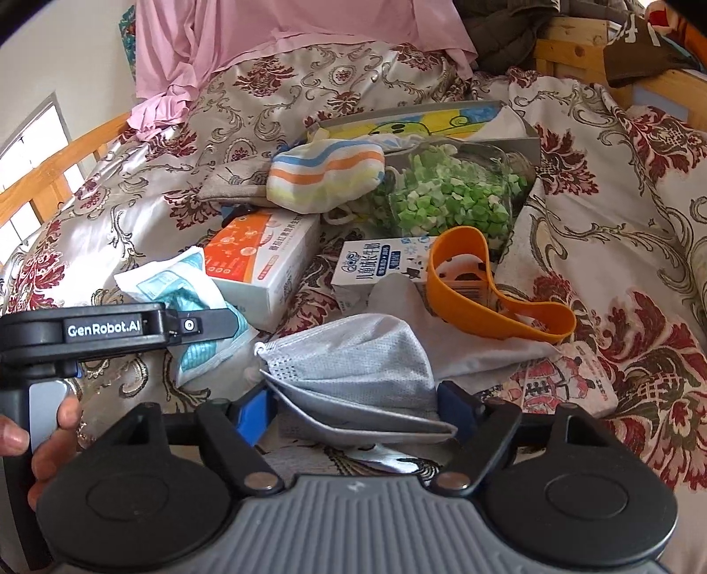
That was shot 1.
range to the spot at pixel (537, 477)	5.2 centimeters.
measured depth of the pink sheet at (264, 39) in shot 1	74.8 centimeters.
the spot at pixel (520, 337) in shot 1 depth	16.6 centimeters.
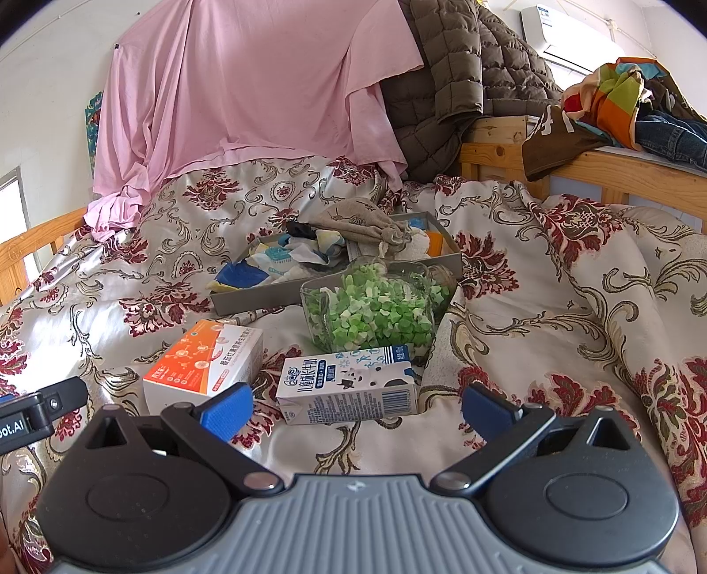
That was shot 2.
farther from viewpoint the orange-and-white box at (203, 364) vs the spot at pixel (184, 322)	The spot at pixel (184, 322).
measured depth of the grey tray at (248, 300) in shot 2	43.7 centimeters.
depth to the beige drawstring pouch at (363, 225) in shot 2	44.1 centimeters.
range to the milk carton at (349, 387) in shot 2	25.4 centimeters.
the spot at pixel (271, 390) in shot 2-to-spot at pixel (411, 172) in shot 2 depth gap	57.5 centimeters.
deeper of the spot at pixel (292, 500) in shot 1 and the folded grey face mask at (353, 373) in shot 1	The folded grey face mask at (353, 373) in shot 1.
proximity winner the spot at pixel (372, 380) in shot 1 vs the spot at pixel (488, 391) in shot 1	The spot at pixel (372, 380) in shot 1.
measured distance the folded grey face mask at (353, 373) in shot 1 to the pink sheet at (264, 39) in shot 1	110.7 centimeters.
